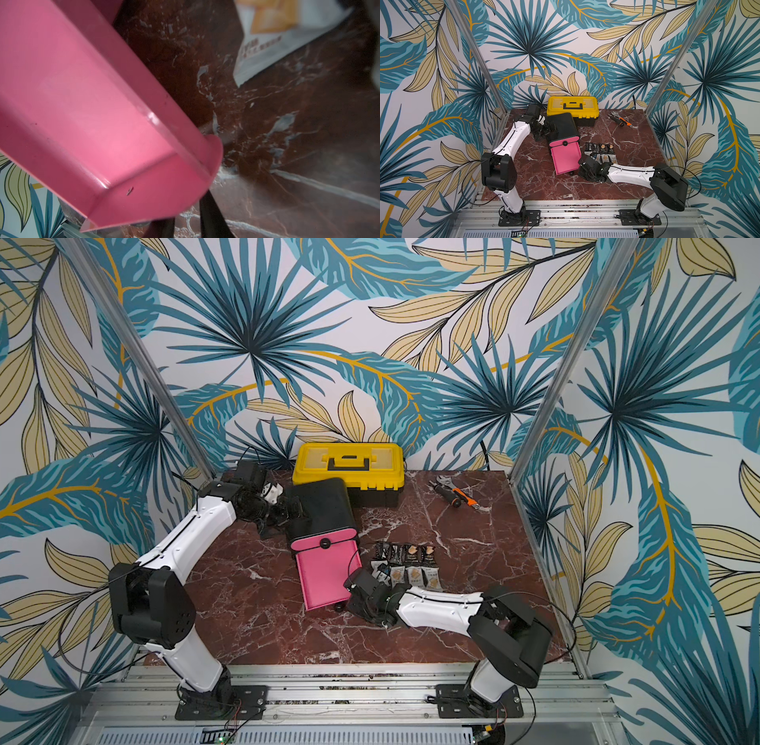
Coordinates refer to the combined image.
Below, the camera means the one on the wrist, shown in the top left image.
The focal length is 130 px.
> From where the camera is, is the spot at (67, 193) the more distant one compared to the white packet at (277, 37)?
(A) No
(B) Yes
B
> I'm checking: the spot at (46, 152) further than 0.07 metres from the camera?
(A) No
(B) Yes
B
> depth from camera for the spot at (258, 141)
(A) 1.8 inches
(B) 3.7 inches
B
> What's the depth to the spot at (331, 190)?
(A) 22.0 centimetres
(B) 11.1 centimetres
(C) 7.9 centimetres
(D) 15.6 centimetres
C
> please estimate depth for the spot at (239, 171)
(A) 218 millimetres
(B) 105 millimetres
B
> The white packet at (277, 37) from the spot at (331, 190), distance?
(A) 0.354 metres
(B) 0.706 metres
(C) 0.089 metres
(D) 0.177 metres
C
